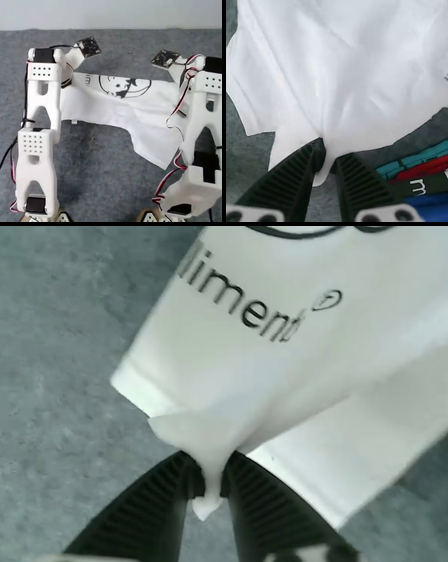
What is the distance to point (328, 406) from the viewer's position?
15.9 cm

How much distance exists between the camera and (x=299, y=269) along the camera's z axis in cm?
14.9

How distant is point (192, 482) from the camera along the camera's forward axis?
0.12 meters

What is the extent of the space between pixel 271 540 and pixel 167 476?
0.04 meters

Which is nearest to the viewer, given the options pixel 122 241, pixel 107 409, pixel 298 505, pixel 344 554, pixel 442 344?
pixel 344 554

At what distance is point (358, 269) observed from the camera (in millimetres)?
145

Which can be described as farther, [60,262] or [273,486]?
[60,262]

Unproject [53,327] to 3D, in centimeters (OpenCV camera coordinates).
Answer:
(-9.8, -3.9, 20.0)

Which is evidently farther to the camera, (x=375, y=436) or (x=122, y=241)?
(x=122, y=241)

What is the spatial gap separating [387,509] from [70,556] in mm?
157

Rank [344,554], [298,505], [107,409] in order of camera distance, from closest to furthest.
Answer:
1. [344,554]
2. [298,505]
3. [107,409]

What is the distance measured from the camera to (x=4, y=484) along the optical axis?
0.24 meters

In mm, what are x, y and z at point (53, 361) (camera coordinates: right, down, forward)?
(-101, -19, 205)

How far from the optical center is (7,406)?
221 millimetres

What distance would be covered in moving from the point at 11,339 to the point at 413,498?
0.24 meters

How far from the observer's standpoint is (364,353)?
152 millimetres

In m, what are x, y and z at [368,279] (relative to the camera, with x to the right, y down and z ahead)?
(0.061, -0.049, 0.146)

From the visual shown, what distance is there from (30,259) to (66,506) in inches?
6.02

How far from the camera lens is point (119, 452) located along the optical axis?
20.8 centimetres

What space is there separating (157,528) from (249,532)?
0.02 meters

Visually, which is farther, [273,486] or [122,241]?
[122,241]

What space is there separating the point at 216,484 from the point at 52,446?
14.1cm

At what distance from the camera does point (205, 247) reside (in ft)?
0.53
